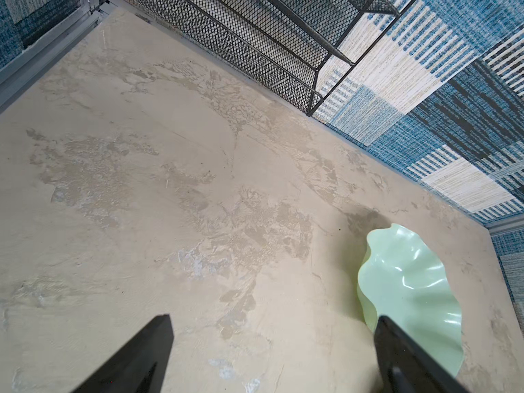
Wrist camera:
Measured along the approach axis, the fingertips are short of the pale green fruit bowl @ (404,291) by 25.7 centimeters.
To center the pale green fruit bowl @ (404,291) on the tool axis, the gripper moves 25.9 centimeters right and 26.2 centimeters down.
